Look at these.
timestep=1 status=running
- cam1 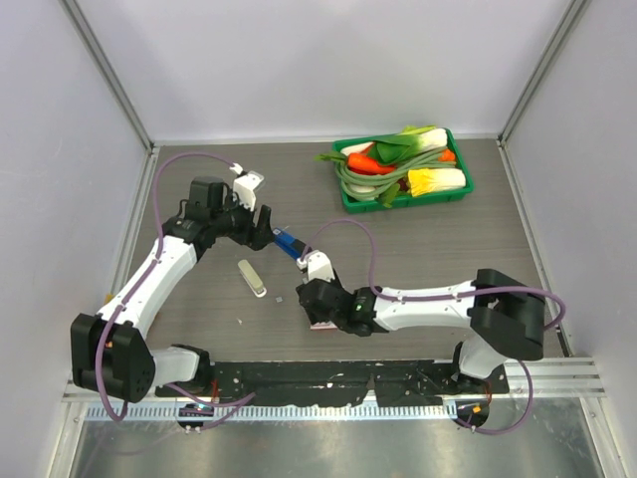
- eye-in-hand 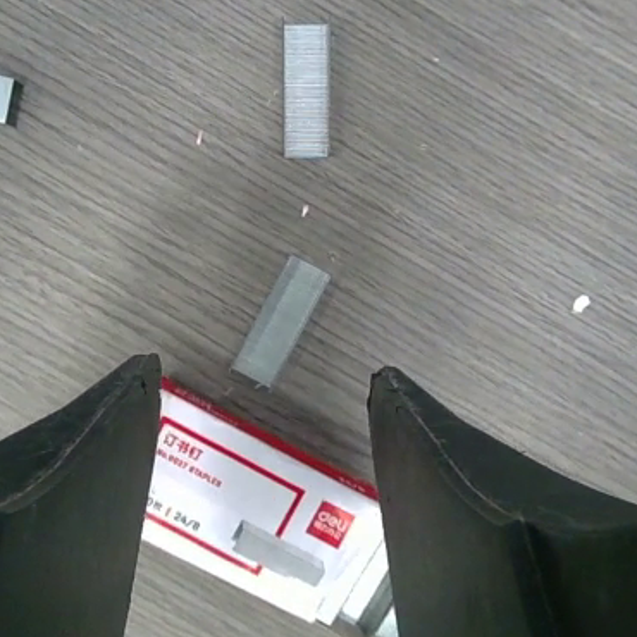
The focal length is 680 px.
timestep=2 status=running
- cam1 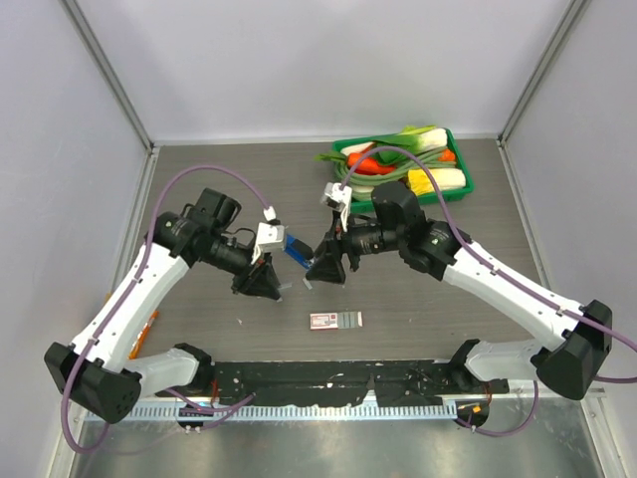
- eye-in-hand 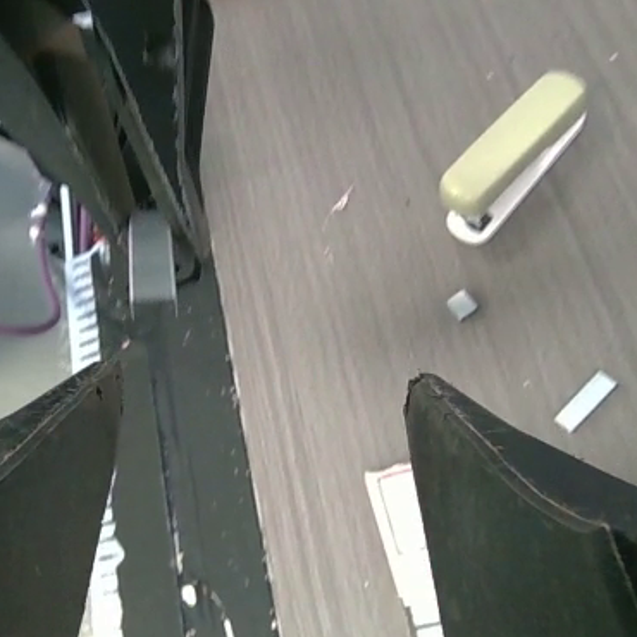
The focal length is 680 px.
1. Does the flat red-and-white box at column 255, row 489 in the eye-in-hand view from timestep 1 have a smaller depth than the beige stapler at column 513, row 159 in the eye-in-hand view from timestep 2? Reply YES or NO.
YES.
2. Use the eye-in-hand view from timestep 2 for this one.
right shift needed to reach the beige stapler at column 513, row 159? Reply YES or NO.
YES.
